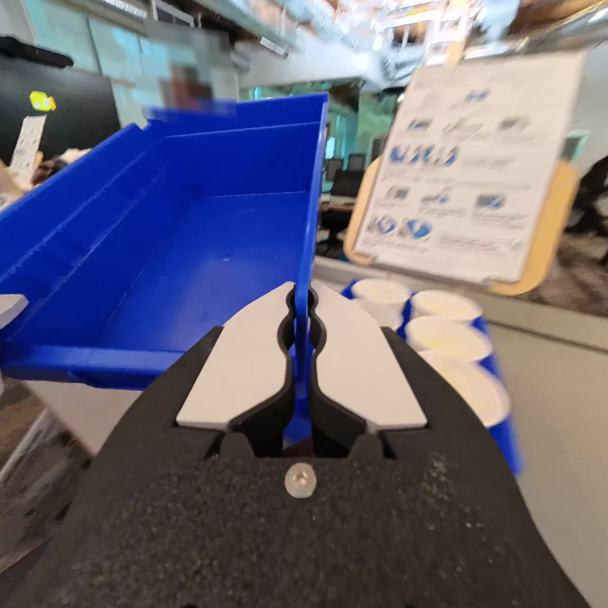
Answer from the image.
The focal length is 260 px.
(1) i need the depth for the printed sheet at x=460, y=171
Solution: 47.0 centimeters.
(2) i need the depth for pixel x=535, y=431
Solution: 32.8 centimeters.
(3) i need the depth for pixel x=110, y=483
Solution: 5.2 centimeters.
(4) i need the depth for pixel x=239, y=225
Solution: 30.4 centimeters.
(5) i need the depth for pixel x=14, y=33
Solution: 300.0 centimeters.
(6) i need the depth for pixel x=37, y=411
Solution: 110.5 centimeters.
